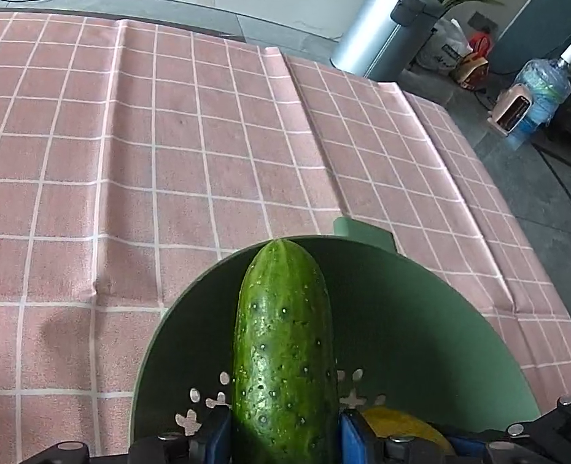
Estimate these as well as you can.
1. How far is pixel 549,162 from me, looking through this camera? (Unit: cm)
~207.1 cm
2. Estimate the camera's range to pixel 497,367. (Unit: cm)
~21.1 cm
3. Please compare pixel 288,192 and pixel 322,351 and say which is nearer to the camera.
pixel 322,351
4. What's the depth of pixel 139,424 in this frame? (Unit: cm)
~12.2 cm
5. Find which of pixel 349,299 and pixel 291,175 lies farther from the camera.
pixel 291,175
6. I want to know how far pixel 139,424 is from pixel 549,162. (Unit: cm)
~243.7 cm
7. What's the spatial distance between pixel 288,192 and pixel 349,299? (Unit: cm)
~14.1 cm
